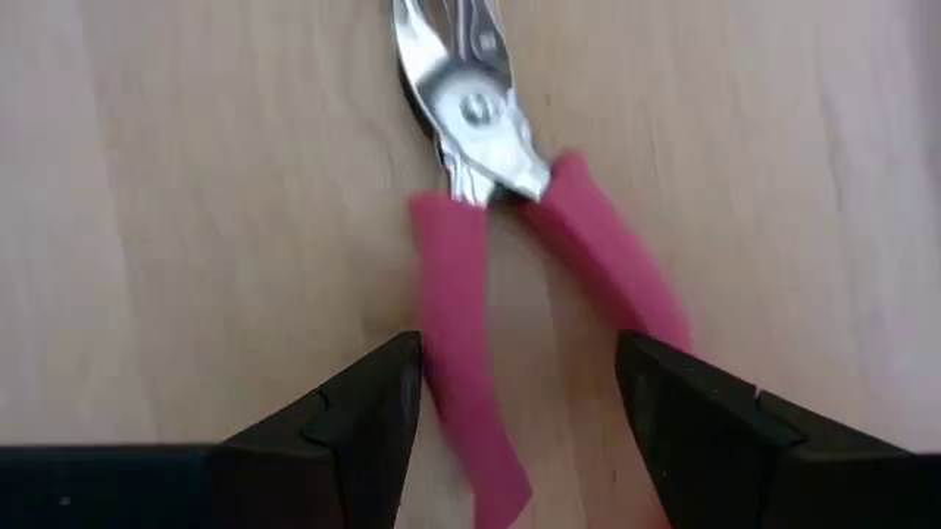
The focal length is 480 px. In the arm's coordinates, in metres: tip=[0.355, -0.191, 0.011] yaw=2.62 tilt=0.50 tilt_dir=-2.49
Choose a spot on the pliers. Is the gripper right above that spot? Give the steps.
Pliers: pixel (459, 85)
Where the gripper would land: (513, 346)
Error right in the picture ≈ -0.015 m
Error up in the picture ≈ 0.058 m
Picture right, in the arm's axes = (cos(yaw), sin(yaw)) = (cos(2.62), sin(2.62)) = (-0.867, 0.498)
Picture up, in the arm's axes = (-sin(yaw), cos(yaw)) = (-0.498, -0.867)
Move = error right · picture right + error up · picture up = -0.015 · (-0.867, 0.498) + 0.058 · (-0.498, -0.867) = (-0.016, -0.058) m
New position = tip + move = (0.355, -0.191) + (-0.016, -0.058) = (0.339, -0.249) m
Distance to move = √((-0.016)² + (-0.058)²) = 0.060 m
Lined up (within 0.02 m)? 0.060 ≥ 0.02, so no
